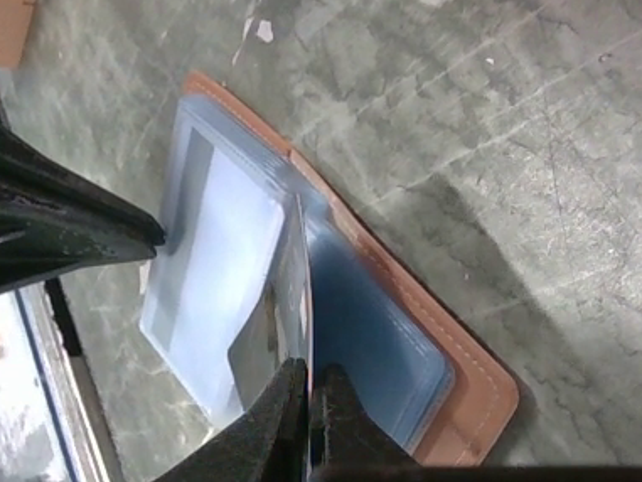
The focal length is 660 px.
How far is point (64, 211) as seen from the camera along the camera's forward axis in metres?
0.21

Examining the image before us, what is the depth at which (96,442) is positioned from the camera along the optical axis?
1.293 ft

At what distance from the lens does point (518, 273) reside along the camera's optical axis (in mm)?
138

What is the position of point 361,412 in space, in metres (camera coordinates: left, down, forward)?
(-0.007, 0.028, 0.107)

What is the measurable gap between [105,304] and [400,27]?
248 mm

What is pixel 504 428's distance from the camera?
0.469ft

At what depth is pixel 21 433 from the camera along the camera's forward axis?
1.854ft

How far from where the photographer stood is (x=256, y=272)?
19.4cm

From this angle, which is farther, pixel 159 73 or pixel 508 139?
pixel 159 73

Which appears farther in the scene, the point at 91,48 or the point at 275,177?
the point at 91,48

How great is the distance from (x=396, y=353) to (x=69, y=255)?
132 millimetres

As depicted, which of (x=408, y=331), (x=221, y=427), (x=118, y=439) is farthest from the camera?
(x=118, y=439)

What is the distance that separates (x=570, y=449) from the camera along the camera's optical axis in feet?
0.43

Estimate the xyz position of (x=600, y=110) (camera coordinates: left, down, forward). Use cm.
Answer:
(-5.1, -2.4, 12.1)

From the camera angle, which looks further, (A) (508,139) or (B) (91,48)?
(B) (91,48)

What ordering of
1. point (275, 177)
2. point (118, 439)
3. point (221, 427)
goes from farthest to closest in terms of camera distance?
1. point (118, 439)
2. point (221, 427)
3. point (275, 177)

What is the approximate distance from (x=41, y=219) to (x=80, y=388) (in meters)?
0.23

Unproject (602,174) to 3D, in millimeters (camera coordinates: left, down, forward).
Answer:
(-52, -12, 121)

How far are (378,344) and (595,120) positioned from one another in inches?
2.73

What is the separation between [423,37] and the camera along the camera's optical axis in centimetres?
15.5

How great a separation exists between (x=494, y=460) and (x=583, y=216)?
0.195 ft

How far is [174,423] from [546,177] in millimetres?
217

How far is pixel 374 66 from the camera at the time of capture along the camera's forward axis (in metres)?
0.17
